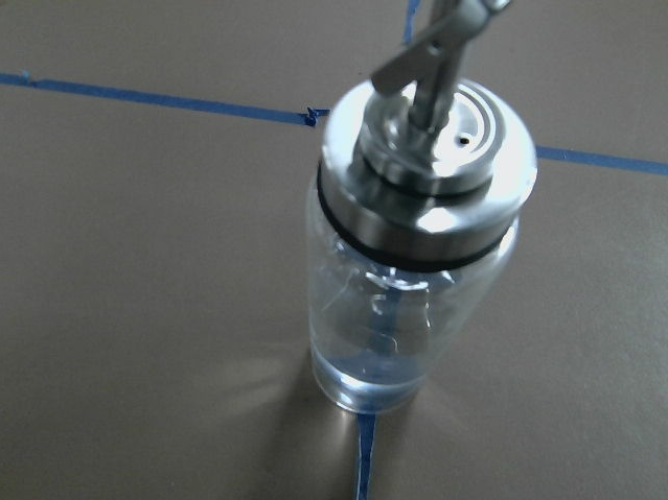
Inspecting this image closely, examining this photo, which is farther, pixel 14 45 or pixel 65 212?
pixel 14 45

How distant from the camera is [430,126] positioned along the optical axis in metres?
0.111

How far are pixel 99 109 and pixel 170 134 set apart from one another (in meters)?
0.055

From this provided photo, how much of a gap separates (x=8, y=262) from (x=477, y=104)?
0.896 ft

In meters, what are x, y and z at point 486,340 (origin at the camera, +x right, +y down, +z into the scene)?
(0.084, 0.050, 0.265)

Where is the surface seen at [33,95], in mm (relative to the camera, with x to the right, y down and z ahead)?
(-208, -107, 334)

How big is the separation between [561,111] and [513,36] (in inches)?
3.27

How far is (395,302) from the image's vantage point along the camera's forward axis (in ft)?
0.448

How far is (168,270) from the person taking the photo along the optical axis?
0.906 feet

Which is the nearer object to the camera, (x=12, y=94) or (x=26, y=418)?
(x=26, y=418)

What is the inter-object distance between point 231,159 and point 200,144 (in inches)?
0.98

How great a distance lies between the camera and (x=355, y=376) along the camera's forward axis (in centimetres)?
19.4

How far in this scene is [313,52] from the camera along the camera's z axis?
14.45 inches

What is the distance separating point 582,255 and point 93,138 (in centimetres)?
32.0

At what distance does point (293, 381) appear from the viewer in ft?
0.820

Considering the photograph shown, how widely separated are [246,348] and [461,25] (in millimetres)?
205

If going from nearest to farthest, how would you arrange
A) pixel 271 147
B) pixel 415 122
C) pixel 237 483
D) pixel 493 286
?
pixel 415 122 < pixel 237 483 < pixel 493 286 < pixel 271 147

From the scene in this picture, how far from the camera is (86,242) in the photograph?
282 millimetres

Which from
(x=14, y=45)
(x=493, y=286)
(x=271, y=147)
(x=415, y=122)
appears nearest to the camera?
(x=415, y=122)

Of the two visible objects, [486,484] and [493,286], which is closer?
[486,484]

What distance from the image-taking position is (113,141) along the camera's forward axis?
318 mm

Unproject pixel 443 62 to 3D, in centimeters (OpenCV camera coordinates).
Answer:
(2.2, -3.8, 9.7)

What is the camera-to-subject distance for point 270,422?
24.0 centimetres
